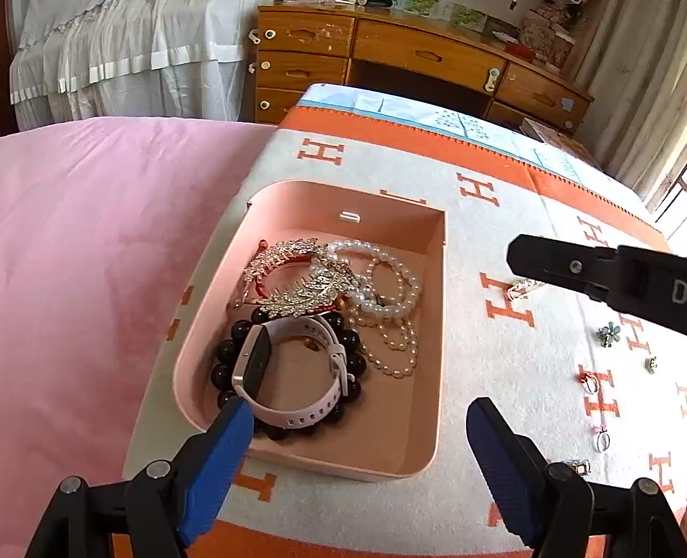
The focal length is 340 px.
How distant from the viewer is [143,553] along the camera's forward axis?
0.130 ft

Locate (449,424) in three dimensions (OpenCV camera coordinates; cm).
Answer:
(6.5, 8.8, 18.6)

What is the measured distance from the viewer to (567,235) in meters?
0.326

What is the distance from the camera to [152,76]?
0.967 metres

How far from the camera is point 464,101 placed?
3.384 ft

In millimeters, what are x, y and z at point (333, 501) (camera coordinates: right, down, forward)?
(-6, 119, 152)

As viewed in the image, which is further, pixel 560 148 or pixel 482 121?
pixel 560 148

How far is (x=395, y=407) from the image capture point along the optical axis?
0.188 m

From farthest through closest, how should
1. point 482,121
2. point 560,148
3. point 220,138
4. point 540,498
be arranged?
point 560,148 > point 220,138 > point 482,121 > point 540,498

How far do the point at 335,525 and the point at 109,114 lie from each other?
1.590 metres

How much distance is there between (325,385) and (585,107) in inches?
50.57

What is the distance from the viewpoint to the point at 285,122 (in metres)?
0.384

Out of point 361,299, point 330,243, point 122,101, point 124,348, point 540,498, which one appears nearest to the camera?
point 540,498

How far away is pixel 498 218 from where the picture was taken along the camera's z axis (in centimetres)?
31.8

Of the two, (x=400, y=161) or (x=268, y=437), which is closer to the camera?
(x=268, y=437)

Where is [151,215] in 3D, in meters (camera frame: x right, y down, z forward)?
(-0.290, -0.103, 0.445)

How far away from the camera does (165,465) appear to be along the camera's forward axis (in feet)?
0.222

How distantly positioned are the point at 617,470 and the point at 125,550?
0.346 metres

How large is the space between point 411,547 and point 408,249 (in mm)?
211

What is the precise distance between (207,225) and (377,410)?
0.362m

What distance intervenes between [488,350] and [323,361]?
117 mm

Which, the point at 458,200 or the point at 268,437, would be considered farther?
the point at 458,200

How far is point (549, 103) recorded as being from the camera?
0.893 meters
